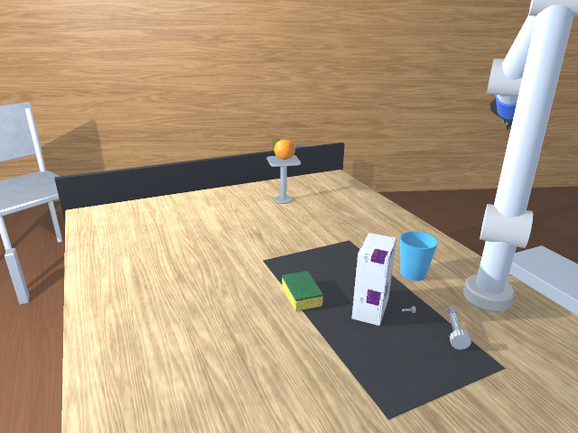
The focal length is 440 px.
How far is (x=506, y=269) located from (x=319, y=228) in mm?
546

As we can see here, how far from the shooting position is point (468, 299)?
1.013 m

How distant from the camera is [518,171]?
0.887 meters

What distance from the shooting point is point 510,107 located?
43.07 inches

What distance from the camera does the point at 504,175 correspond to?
911 mm

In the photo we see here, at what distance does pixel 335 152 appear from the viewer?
1.784 meters

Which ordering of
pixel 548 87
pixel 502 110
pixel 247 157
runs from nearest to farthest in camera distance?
pixel 548 87, pixel 502 110, pixel 247 157

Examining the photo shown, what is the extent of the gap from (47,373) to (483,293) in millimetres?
1663

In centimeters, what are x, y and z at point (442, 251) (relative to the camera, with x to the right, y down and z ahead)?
(43.1, 9.7, 122.6)

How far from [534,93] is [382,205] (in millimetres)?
702

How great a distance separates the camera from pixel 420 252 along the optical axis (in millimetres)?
1041

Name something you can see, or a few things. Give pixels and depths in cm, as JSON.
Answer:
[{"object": "cup", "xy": [414, 256], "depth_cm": 105.2}, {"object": "sponge", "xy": [302, 290], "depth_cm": 98.6}, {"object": "box", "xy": [373, 278], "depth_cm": 89.0}, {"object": "bolt", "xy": [458, 335], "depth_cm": 85.7}]

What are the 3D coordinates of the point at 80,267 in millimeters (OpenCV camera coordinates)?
(-536, 131, 1128)

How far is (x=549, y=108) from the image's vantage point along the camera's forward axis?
85.8 cm

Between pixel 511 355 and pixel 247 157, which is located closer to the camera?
pixel 511 355

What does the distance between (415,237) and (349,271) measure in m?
0.192

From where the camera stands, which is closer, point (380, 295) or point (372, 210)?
point (380, 295)

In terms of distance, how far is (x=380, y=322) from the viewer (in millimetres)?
937
